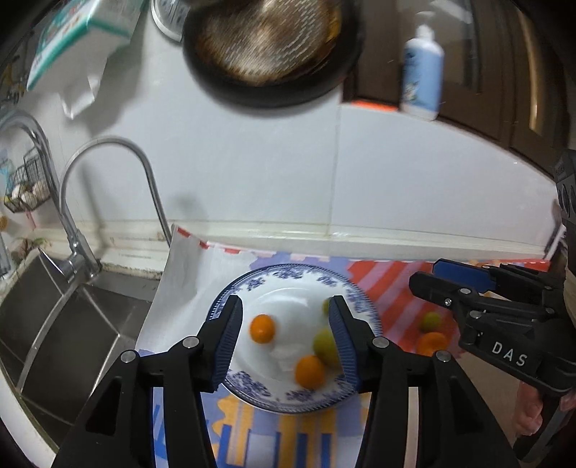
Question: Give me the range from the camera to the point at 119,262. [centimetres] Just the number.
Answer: 36.7

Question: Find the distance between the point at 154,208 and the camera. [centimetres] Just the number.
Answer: 35.5

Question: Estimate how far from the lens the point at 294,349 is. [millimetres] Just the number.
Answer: 241

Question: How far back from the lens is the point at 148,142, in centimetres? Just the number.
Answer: 27.8

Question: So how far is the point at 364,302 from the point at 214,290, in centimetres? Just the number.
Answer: 21.6

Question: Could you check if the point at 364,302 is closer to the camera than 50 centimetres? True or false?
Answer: true

